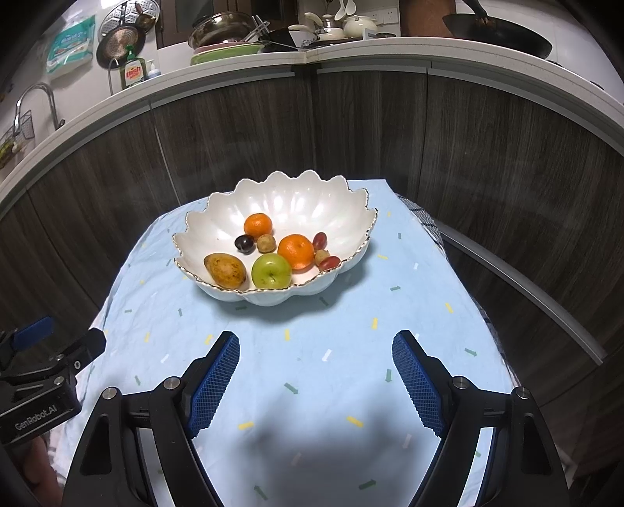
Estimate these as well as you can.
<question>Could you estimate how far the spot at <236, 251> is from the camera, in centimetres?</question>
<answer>Seen from the camera, the spot at <236, 251> lies at a depth of 35.3 cm.</answer>
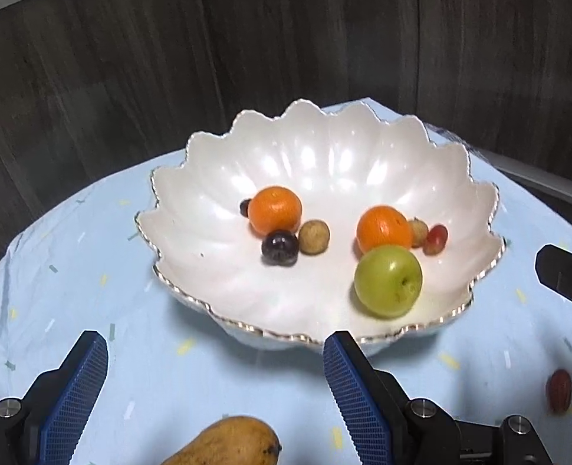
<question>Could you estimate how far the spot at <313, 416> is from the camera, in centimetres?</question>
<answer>Seen from the camera, the spot at <313, 416> lies at a depth of 20.6 cm.</answer>
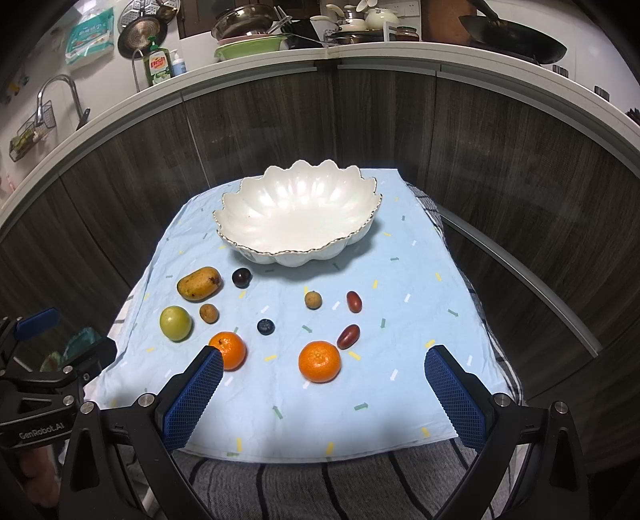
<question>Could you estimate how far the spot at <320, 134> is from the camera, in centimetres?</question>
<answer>Seen from the camera, the spot at <320, 134> lies at a depth of 71.5 cm.</answer>
